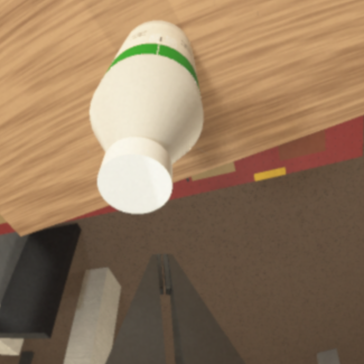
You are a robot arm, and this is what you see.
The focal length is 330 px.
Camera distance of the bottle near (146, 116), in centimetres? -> ~14.5 centimetres
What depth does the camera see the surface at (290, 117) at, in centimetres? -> ~33.0 centimetres
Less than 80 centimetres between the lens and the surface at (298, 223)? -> no
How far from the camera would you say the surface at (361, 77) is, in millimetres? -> ~300 millimetres
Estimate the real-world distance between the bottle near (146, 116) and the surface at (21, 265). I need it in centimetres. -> ~168.4 centimetres
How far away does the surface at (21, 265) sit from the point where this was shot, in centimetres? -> ~155.0 centimetres
